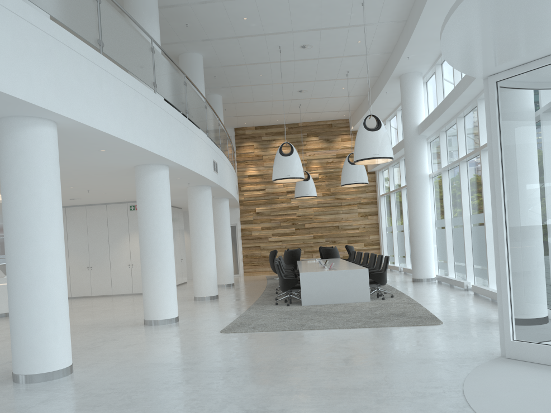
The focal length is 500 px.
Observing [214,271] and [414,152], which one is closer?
[214,271]

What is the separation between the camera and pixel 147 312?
9440 mm

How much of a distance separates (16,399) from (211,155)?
8.55 m

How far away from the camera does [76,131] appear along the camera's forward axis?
673cm

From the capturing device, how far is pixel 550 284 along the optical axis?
5006 mm

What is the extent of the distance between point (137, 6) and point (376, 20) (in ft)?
19.1

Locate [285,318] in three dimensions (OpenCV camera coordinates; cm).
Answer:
(19, 208, 905)

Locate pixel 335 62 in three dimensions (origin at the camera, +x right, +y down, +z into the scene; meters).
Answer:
(1.79, -4.30, 15.14)

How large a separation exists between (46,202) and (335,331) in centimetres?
447

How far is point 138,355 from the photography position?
6770mm

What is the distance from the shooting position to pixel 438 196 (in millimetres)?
14845

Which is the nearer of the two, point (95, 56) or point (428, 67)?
point (95, 56)

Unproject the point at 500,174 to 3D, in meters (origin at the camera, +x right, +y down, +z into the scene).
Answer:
(2.46, -0.34, 5.44)

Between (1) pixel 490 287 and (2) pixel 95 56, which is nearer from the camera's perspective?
(2) pixel 95 56

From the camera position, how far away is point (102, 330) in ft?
30.0

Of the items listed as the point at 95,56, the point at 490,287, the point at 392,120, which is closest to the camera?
the point at 95,56

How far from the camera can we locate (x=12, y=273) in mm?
5732

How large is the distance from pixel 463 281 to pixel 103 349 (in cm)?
852

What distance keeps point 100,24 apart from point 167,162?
300 cm

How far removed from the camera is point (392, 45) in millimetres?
14122

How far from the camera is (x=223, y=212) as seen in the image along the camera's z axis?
1720cm

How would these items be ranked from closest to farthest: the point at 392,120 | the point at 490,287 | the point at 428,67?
the point at 490,287
the point at 428,67
the point at 392,120

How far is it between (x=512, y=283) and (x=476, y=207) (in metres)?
6.68
